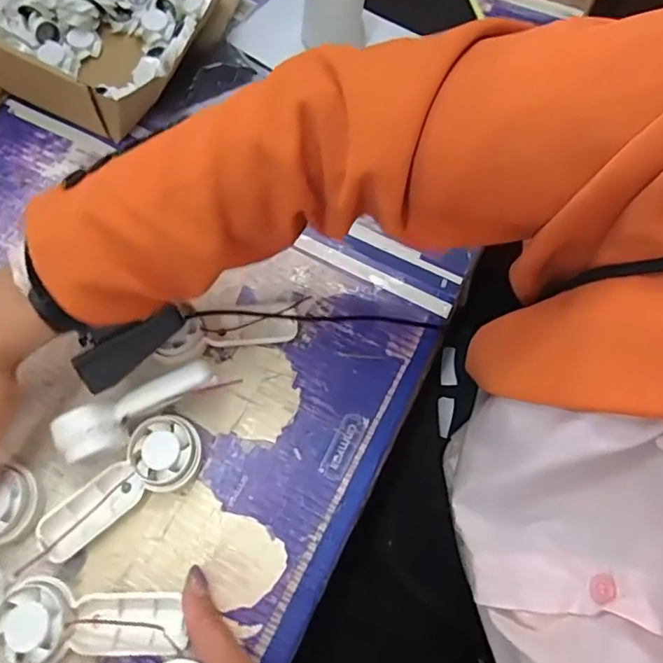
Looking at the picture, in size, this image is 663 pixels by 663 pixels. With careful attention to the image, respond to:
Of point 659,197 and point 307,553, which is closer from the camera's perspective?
point 659,197

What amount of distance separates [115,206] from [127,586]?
237mm

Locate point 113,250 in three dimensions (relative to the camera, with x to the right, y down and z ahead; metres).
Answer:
(-0.113, -0.042, 0.262)

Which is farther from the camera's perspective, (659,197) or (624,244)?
(624,244)

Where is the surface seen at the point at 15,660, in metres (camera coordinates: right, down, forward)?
(-0.176, 0.180, 0.299)

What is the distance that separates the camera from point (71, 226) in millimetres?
256

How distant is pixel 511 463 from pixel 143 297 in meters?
0.207

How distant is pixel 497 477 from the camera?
0.935ft

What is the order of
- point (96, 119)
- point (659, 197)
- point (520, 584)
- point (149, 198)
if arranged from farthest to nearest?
point (96, 119) → point (520, 584) → point (149, 198) → point (659, 197)

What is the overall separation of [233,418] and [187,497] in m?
0.059

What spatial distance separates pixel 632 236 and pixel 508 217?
49mm

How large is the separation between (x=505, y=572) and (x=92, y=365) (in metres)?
0.247

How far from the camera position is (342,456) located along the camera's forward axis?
0.376 metres

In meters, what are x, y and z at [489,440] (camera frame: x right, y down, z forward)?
(0.082, 0.056, 0.303)

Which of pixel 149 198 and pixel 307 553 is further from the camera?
pixel 307 553

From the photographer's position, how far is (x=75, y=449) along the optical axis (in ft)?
1.063

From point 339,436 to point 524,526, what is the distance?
13.1 cm

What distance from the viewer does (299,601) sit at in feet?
1.132

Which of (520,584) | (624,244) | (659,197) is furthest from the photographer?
(520,584)

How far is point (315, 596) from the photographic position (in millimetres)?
347

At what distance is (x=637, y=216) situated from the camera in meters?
0.214

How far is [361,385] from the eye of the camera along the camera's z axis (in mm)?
394

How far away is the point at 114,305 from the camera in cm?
28.1
